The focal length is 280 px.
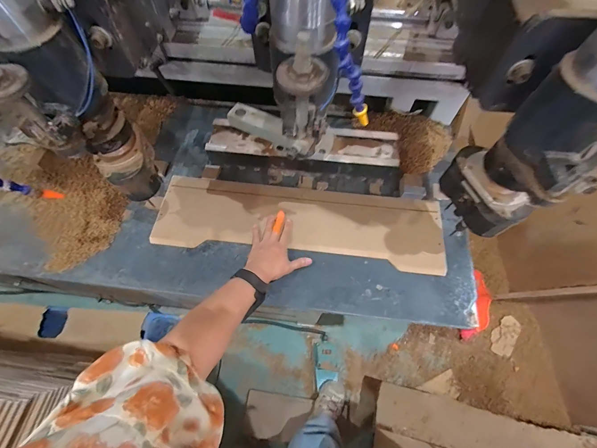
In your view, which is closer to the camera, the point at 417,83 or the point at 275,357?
the point at 417,83

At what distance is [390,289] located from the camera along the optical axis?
59.9 centimetres

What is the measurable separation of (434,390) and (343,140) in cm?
122.9

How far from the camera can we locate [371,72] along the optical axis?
647 millimetres

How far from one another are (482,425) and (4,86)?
1.53 meters

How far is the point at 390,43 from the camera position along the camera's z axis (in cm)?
63.1

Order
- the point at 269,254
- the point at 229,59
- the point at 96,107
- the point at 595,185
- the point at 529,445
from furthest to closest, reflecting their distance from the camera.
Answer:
1. the point at 529,445
2. the point at 229,59
3. the point at 269,254
4. the point at 96,107
5. the point at 595,185

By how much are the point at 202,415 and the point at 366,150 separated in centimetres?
46.3

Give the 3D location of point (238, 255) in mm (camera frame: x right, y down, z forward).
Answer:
(-133, 69, 630)

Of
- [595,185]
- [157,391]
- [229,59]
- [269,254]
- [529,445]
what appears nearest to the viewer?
[157,391]

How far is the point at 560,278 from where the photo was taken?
49.50 inches

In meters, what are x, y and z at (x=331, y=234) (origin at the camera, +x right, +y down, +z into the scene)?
(0.075, 0.023, 0.644)

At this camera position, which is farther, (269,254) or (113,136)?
(269,254)

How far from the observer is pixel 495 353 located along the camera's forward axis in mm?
1276

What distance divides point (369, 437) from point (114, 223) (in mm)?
1203

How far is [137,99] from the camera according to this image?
0.84m

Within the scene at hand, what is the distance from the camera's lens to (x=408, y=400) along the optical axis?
3.472ft

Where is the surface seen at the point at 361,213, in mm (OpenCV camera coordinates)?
(146, -23, 656)

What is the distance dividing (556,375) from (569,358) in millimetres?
89

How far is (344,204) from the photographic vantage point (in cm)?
66.9

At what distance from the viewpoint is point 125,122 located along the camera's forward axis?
445mm

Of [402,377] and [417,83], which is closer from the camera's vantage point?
[417,83]

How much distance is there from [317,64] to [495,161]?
296 mm
